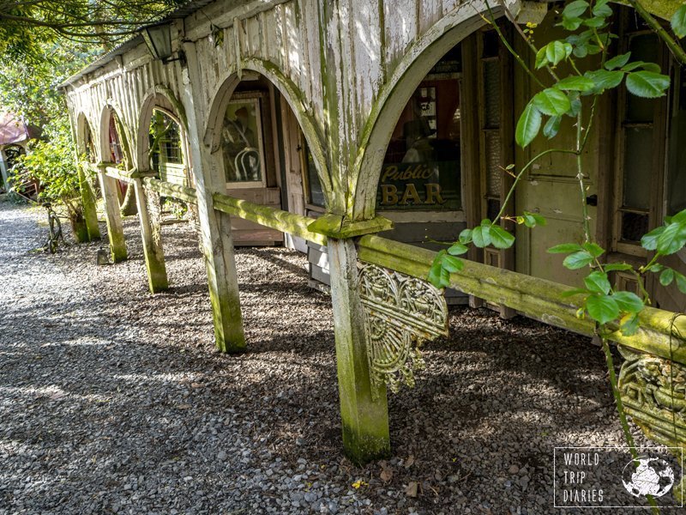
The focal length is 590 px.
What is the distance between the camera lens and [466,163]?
5871mm

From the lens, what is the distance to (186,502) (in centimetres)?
355

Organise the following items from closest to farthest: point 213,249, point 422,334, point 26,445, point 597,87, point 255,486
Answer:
point 597,87
point 422,334
point 255,486
point 26,445
point 213,249

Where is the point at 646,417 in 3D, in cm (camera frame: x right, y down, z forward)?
(104, 54, 201)

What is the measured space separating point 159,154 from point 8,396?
9.74 m

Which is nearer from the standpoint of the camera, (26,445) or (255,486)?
(255,486)

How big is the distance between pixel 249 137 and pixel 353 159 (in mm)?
7119

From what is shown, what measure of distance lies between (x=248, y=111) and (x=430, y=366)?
6.38 m

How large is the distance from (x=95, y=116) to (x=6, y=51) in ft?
4.97

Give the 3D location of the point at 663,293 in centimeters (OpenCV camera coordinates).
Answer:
(243, 28, 448)

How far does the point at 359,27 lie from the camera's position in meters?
3.05

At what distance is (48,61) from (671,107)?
1051 centimetres

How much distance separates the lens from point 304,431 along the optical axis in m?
4.21

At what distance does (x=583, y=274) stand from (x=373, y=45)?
3120mm

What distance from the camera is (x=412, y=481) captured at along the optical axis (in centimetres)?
352

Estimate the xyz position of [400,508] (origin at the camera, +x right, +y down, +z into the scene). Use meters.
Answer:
(0.32, 1.40, 3.31)

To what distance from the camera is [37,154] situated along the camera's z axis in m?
11.3

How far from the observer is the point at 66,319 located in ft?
24.3

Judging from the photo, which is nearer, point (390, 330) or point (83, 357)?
point (390, 330)

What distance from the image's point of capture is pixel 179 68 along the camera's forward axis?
5516 millimetres

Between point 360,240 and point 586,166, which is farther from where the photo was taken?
point 586,166

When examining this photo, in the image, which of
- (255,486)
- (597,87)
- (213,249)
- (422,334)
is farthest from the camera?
(213,249)

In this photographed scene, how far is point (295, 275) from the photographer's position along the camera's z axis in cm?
852
